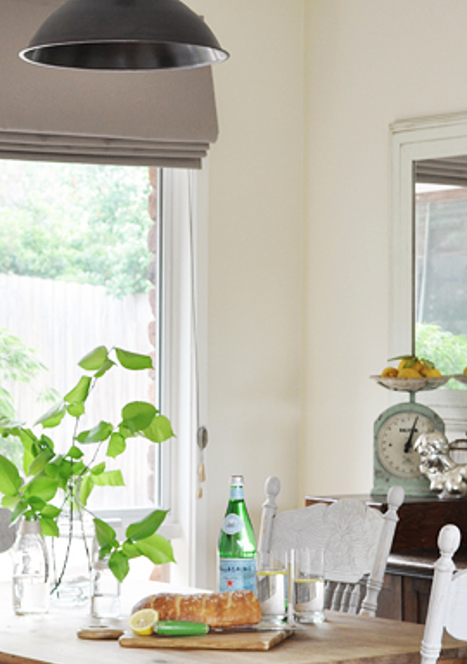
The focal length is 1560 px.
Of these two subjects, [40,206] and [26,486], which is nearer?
[26,486]

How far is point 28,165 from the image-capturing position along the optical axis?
182 inches

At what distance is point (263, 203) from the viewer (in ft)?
16.4

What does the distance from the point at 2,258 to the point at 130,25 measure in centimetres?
170

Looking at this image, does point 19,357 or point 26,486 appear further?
point 19,357

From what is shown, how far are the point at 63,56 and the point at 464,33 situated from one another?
63.3 inches

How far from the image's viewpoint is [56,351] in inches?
184

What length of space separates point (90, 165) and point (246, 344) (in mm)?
762

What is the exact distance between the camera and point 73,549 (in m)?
4.09

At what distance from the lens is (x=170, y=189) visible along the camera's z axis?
4.86m

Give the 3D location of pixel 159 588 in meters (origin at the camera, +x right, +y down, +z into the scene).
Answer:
(-0.18, 0.63, 3.81)

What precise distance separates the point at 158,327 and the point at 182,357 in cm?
12

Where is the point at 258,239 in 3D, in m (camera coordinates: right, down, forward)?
(0.08, -0.30, 4.99)

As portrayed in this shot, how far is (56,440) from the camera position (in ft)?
15.4

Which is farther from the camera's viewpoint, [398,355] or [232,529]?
[398,355]

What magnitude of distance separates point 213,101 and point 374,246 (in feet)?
2.19

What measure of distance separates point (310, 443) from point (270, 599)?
74.3 inches

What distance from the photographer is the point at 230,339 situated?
492 cm

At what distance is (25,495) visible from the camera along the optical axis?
3342 mm

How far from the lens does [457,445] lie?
4.39 m

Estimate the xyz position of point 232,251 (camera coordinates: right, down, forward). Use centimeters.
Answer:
(0, -25, 493)
